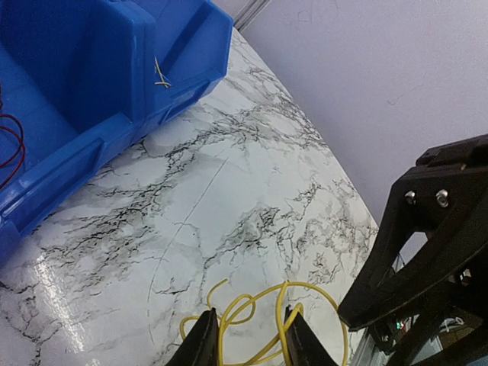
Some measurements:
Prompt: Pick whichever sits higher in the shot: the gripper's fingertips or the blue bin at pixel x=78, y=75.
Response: the blue bin at pixel x=78, y=75

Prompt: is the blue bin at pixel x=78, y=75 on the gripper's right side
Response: no

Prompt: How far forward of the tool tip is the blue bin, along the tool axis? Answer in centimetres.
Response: about 10.2 cm

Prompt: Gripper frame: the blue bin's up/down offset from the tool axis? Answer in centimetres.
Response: up by 10.0 cm

